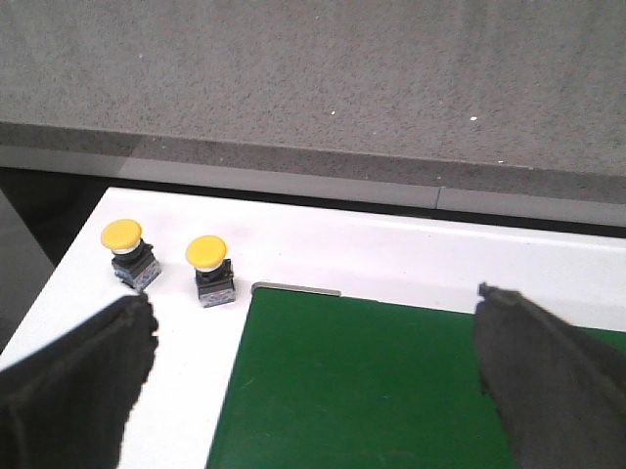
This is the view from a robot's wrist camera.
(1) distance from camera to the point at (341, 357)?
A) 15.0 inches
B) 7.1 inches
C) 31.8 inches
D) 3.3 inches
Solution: A
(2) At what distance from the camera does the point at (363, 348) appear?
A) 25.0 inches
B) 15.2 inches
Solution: B
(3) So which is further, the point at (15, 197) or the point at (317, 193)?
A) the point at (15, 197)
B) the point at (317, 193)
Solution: A
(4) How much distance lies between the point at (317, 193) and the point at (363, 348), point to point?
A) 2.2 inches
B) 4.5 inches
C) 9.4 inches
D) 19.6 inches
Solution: C
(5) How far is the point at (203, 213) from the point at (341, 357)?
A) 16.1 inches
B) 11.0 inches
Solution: B
